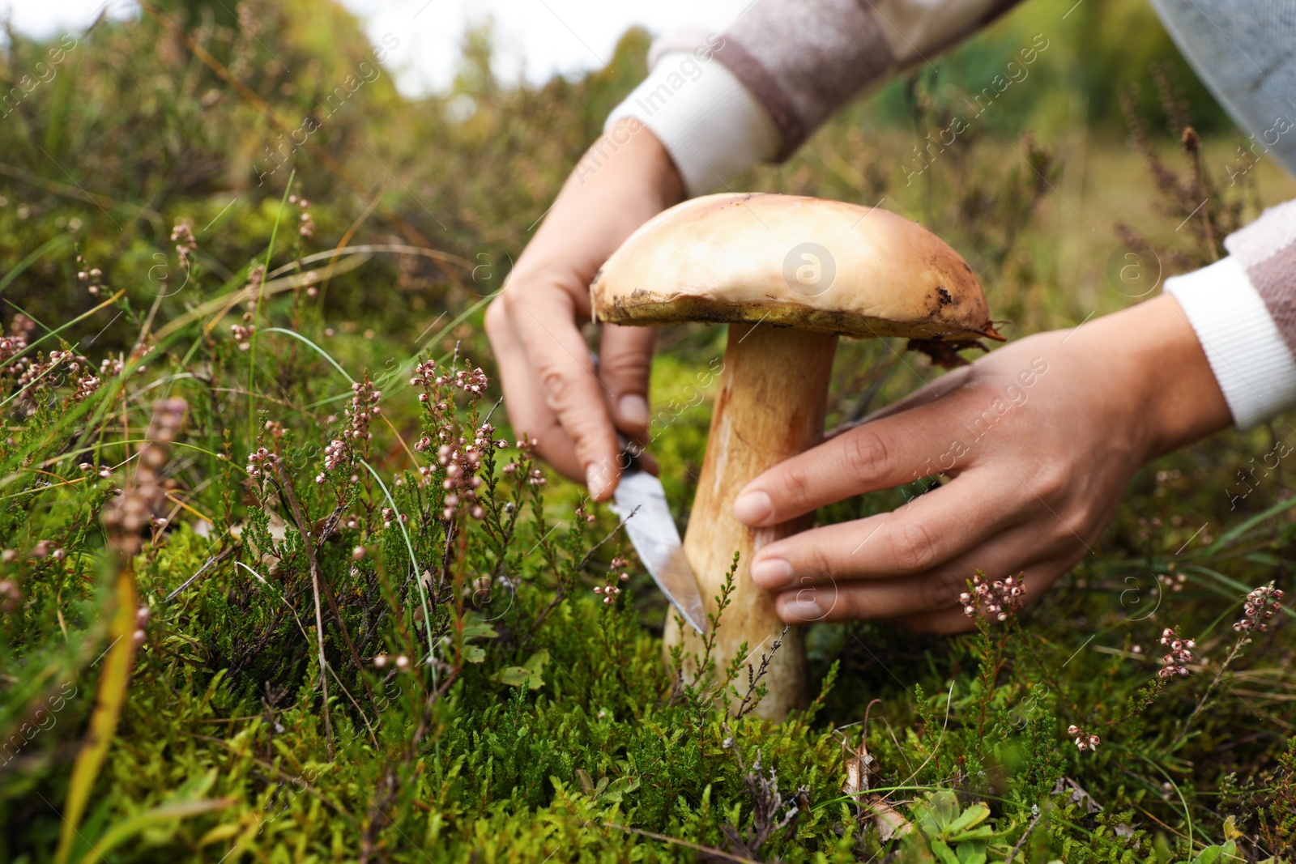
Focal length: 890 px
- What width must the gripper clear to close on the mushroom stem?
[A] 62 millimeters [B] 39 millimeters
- B
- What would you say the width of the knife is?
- 17 millimeters
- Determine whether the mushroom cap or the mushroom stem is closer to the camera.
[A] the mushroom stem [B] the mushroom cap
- B
